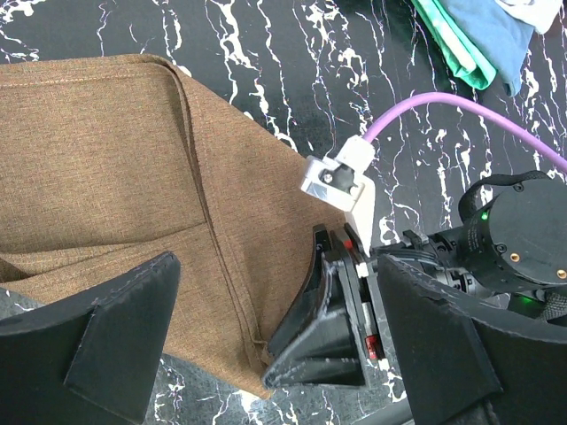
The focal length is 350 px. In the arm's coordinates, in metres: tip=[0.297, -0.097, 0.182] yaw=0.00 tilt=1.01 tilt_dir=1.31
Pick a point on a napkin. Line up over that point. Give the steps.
Napkin: at (106, 159)
Spot straight below the gripper: (208, 253)
Gap right in the picture ≈ -0.084 m
Gap up in the picture ≈ 0.074 m
Picture right, in the arm's axes = (cos(yaw), sin(yaw)) = (cos(0.00), sin(0.00)) = (1.000, 0.000)
Picture up, in the arm's axes = (-sin(yaw), cos(yaw)) = (0.000, 1.000)
Move = gap right * picture right + gap up * picture up = -0.084 * (1.000, 0.000) + 0.074 * (0.000, 1.000) = (-0.084, 0.074) m
Target = tip + move = (0.297, -0.097) + (-0.084, 0.074) = (0.213, -0.023) m
Length of the move = sqrt((-0.084)^2 + 0.074^2) = 0.112 m
Lined up already (within 0.02 m)? 0.112 >= 0.02, so no
